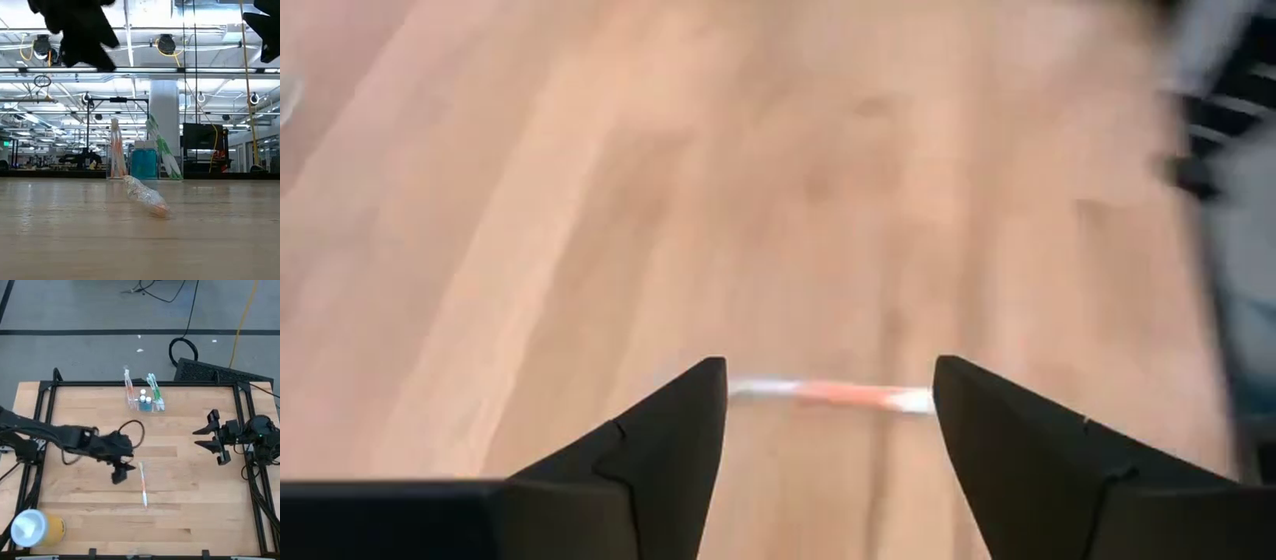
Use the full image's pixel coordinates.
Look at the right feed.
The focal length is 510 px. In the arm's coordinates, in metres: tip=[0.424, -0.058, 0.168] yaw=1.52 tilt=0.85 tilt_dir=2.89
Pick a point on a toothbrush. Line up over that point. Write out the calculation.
Toothbrush: pixel (834, 394)
Spot straight below the gripper: (733, 470)
Offset right in the picture ≈ 0.053 m
Offset up in the picture ≈ 0.040 m
Picture right, in the arm's axes = (cos(yaw), sin(yaw)) = (cos(1.52), sin(1.52)) = (0.051, 0.999)
Picture up, in the arm's axes = (-sin(yaw), cos(yaw)) = (-0.999, 0.051)
Move = offset right × picture right + offset up × picture up = 0.053 × (0.051, 0.999) + 0.040 × (-0.999, 0.051) = (-0.037, 0.055) m
Goal = tip + move = (0.424, -0.058) + (-0.037, 0.055) = (0.387, -0.003) m
Distance to move = √((-0.037)² + 0.055²) = 0.066 m
Lined up already (within 0.02 m)? 0.066 ≥ 0.02, so no
